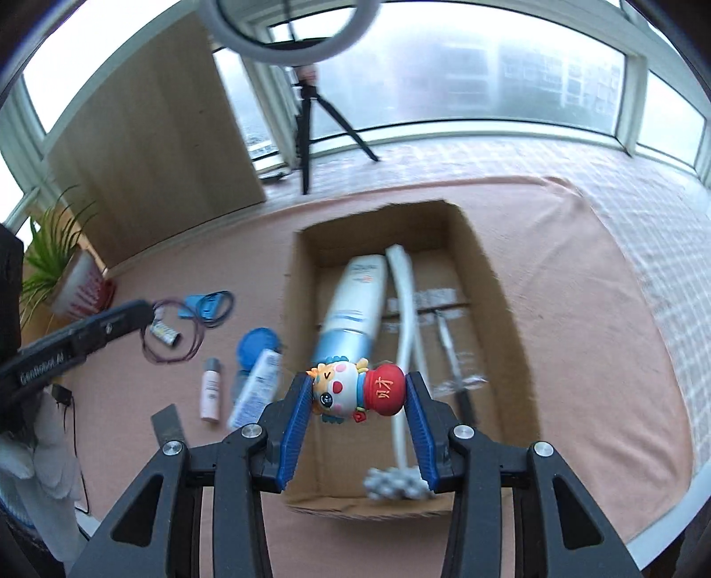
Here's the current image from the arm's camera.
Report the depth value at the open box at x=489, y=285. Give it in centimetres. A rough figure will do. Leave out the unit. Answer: 21
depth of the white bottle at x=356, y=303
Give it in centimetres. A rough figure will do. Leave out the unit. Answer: 23
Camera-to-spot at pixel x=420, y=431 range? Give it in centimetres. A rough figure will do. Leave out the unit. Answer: 8
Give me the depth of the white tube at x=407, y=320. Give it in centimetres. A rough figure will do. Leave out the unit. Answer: 23
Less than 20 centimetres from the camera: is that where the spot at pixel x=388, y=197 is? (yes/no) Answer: no
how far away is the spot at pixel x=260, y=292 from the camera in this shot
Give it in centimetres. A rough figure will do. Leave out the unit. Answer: 33
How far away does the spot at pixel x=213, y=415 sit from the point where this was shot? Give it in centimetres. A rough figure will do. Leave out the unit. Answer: 24
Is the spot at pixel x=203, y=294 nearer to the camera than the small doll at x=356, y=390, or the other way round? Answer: small doll at x=356, y=390
